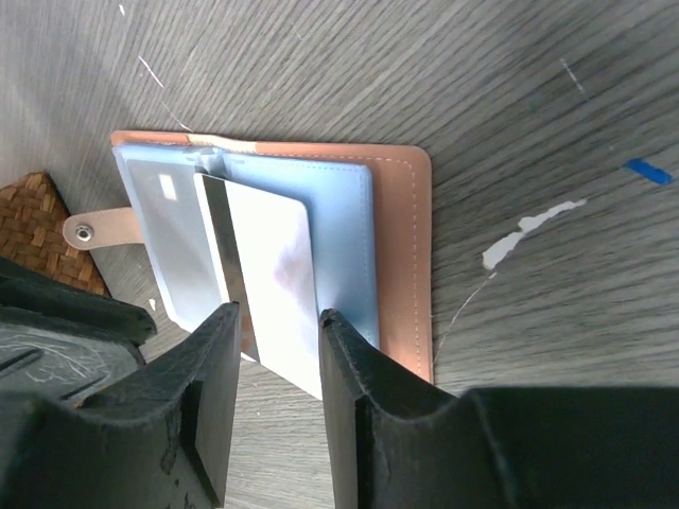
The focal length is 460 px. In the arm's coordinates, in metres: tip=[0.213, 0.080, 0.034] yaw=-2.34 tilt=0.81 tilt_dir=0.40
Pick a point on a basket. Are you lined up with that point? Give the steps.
Basket: at (13, 217)
Spot straight below the gripper: (304, 298)
Error right in the picture ≈ -0.231 m
Error up in the picture ≈ -0.044 m (measured parallel to the ground, though from here the point appears above the landing spot)
Picture right, in the arm's axes = (cos(yaw), sin(yaw)) = (cos(-2.34), sin(-2.34)) = (-0.696, -0.718)
Picture up, in the arm's axes = (-sin(yaw), cos(yaw)) = (0.718, -0.696)
Move = error right × picture right + error up × picture up = -0.231 × (-0.696, -0.718) + (-0.044) × (0.718, -0.696) = (0.129, 0.196) m
Goal = tip + move = (0.213, 0.080) + (0.129, 0.196) = (0.342, 0.276) m
Length of the move = √(0.129² + 0.196²) = 0.235 m
Lined up (within 0.02 m)? 0.235 ≥ 0.02, so no
